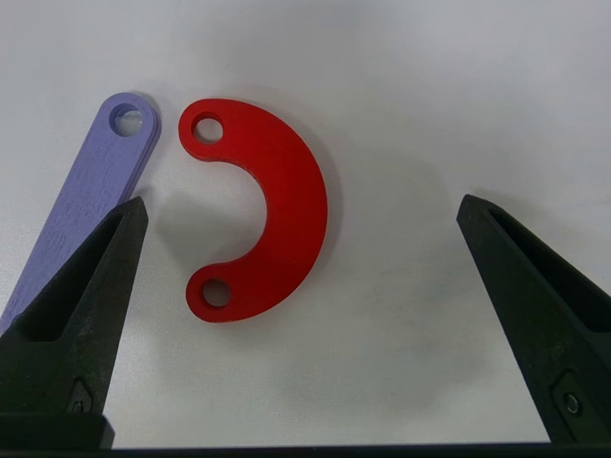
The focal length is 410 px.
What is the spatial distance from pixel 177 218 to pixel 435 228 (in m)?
0.09

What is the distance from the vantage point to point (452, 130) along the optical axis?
0.14 metres

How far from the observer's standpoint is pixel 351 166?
0.452 feet

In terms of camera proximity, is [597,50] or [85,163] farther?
[597,50]

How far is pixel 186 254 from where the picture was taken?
13.3cm

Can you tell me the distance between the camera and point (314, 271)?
0.447 ft

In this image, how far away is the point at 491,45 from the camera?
14.2 centimetres

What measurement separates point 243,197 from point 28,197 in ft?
0.24

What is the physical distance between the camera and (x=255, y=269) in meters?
0.13

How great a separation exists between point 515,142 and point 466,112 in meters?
0.02

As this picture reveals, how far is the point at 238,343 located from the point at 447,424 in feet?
0.24

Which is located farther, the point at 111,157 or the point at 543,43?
the point at 543,43

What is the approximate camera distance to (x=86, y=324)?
7.6 cm

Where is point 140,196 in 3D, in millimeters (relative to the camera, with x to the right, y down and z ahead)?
(-55, -11, 133)

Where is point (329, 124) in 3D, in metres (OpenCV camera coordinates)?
(0.008, -0.035, 0.137)

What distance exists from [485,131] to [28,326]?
0.14m

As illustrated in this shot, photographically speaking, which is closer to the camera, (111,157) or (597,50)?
(111,157)

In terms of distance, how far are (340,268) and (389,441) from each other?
59mm

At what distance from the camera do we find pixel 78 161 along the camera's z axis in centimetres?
12.1

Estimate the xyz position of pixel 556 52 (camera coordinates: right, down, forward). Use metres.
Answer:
(0.084, -0.059, 0.143)

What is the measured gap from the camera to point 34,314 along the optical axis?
0.07m
